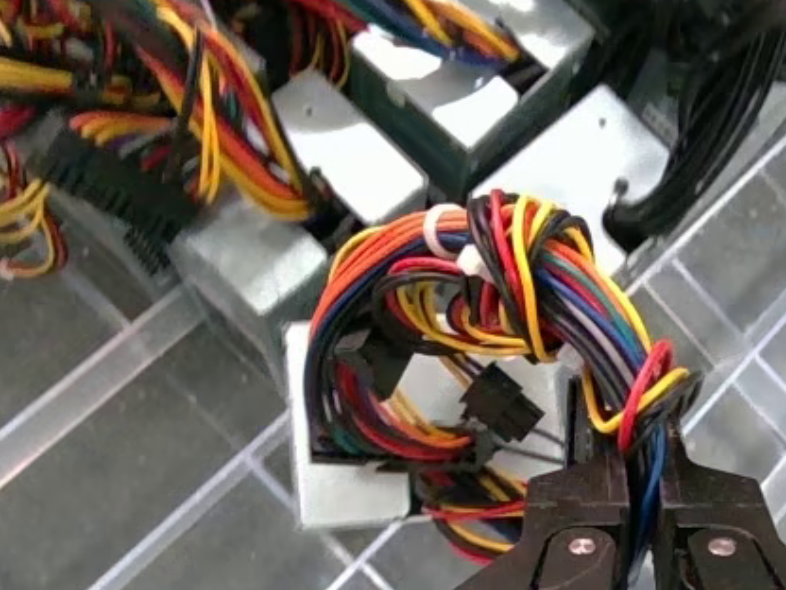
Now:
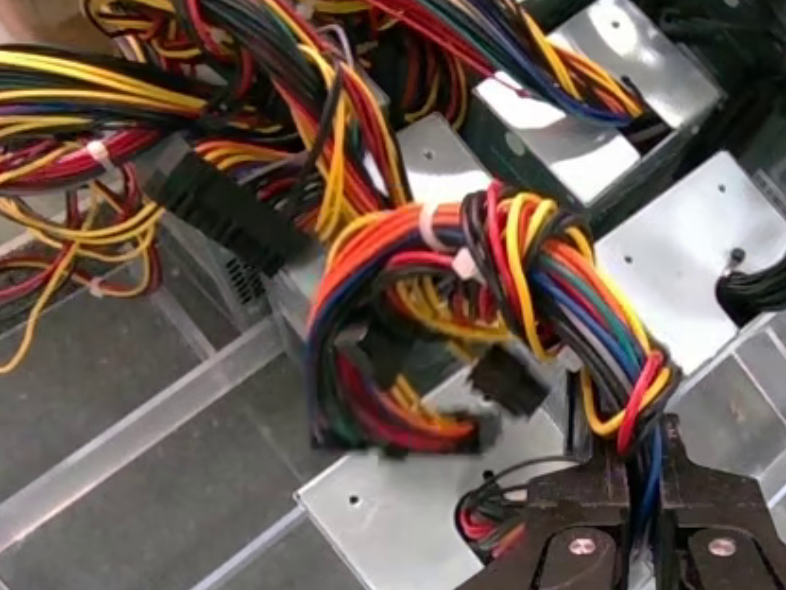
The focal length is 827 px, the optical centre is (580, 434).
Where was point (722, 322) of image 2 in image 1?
[612, 250]
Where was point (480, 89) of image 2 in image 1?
[357, 45]
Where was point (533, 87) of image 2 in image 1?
[408, 39]
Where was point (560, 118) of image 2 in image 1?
[437, 67]
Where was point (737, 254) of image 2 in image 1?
[621, 184]
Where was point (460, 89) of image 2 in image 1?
[341, 48]
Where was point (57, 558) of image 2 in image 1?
out of view
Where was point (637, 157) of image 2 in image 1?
[517, 99]
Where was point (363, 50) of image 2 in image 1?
[245, 14]
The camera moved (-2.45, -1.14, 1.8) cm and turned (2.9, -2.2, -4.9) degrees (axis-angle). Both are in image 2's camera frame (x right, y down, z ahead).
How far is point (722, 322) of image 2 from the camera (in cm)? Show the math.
In image 1: (612, 250)
Lens distortion: small
Without the rotation = (612, 250) rotated by (-2.9, 2.2, 4.9) degrees = (657, 298)
Shift in x = 657 − 722 = -65 px
Pixels from centre = 657 − 580 = 77 px
Depth = (focal length × move right − pixels from centre × move ahead) / shift = (827 × (-2.45) − 77 × 1.8) / (-65) = (-2026.15 − 138.6) / (-65) = -2164.75 / (-65) = 33.3 cm
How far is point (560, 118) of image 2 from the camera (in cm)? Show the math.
In image 1: (437, 67)
Lens distortion: small
Without the rotation = (437, 67) rotated by (-2.9, 2.2, 4.9) degrees = (501, 109)
Shift in x = 501 − 560 = -59 px
Pixels from centre = 501 − 580 = -79 px
Depth = (focal length × move right − pixels from centre × move ahead) / shift = (827 × (-2.45) − (-79) × 1.8) / (-59) = (-2026.15 − (-142.2)) / (-59) = -1883.95 / (-59) = 31.9 cm
